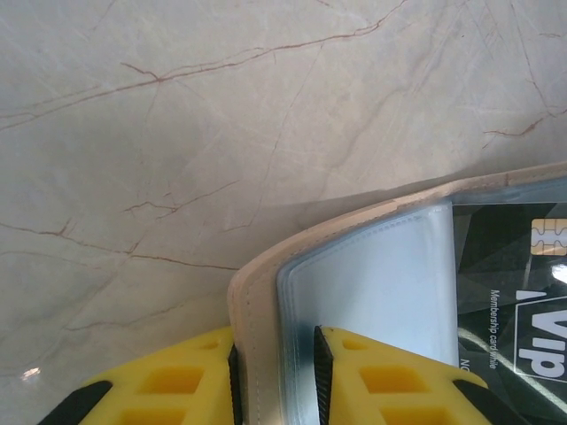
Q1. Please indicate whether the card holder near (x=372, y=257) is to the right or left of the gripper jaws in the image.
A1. right

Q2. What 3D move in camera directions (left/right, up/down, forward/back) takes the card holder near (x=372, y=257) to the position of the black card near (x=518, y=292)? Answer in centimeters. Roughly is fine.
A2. right: 5 centimeters, down: 1 centimeter, forward: 1 centimeter

